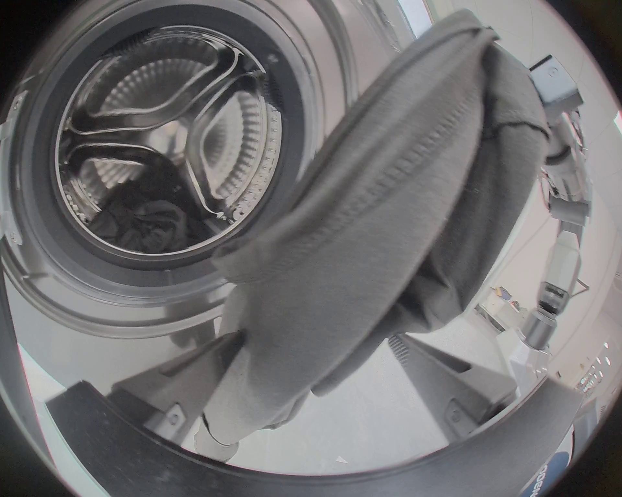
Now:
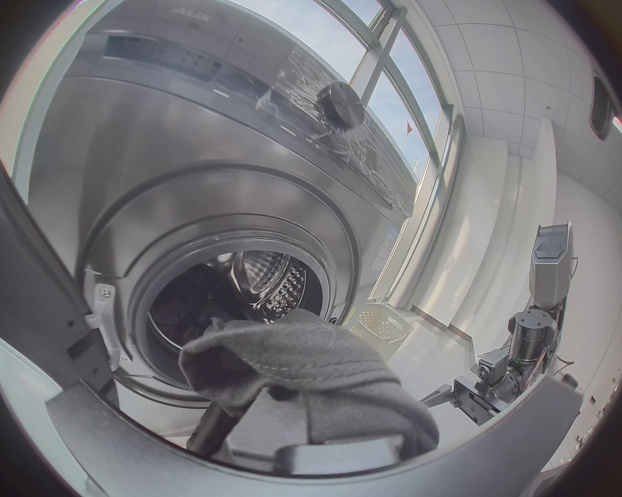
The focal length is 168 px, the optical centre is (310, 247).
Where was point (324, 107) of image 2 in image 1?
out of view
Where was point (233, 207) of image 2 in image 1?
out of view
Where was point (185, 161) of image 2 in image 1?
out of view
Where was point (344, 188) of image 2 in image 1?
out of view
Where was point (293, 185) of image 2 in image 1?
out of view
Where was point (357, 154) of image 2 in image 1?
out of view
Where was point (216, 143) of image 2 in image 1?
out of view
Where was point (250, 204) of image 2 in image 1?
out of view
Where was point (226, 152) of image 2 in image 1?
out of view
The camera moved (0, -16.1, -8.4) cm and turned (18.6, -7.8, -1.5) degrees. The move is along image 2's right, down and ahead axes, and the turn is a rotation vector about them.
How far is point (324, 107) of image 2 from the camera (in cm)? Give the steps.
In image 1: out of view, so can't triangulate
Depth by eye ≈ 14.4 cm
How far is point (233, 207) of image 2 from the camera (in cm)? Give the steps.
In image 1: out of view, so can't triangulate
Depth by eye ≈ 15.3 cm
